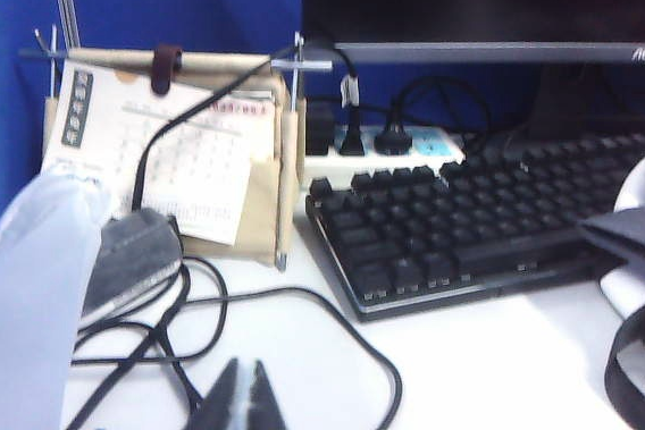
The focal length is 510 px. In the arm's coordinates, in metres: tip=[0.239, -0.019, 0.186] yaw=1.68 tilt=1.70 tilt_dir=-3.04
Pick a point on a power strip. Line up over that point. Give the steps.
Power strip: at (430, 146)
Where the gripper would land: below the picture
Gap right in the picture ≈ 0.138 m
Gap up in the picture ≈ 0.402 m
Picture right, in the arm's axes = (cos(yaw), sin(yaw)) = (cos(1.68), sin(1.68)) = (-0.109, 0.994)
Picture up, in the arm's axes = (-sin(yaw), cos(yaw)) = (-0.994, -0.109)
Move = gap right × picture right + gap up × picture up = 0.138 × (-0.109, 0.994) + 0.402 × (-0.994, -0.109) = (-0.415, 0.093) m
Goal = tip + move = (0.239, -0.019) + (-0.415, 0.093) = (-0.176, 0.074) m
Distance to move = √((-0.415)² + 0.093²) = 0.425 m
Already lined up (within 0.02 m)? 0.425 ≥ 0.02, so no
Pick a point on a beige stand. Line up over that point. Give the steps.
Beige stand: at (261, 208)
Where the gripper would land: below the picture
Gap right in the picture ≈ -0.020 m
Gap up in the picture ≈ 0.262 m
Picture right, in the arm's axes = (cos(yaw), sin(yaw)) = (cos(1.68), sin(1.68)) = (-0.109, 0.994)
Picture up, in the arm's axes = (-sin(yaw), cos(yaw)) = (-0.994, -0.109)
Move = gap right × picture right + gap up × picture up = -0.020 × (-0.109, 0.994) + 0.262 × (-0.994, -0.109) = (-0.258, -0.048) m
Goal = tip + move = (0.239, -0.019) + (-0.258, -0.048) = (-0.019, -0.067) m
Distance to move = √((-0.258)² + (-0.048)²) = 0.262 m
Already lined up (within 0.02 m)? 0.262 ≥ 0.02, so no
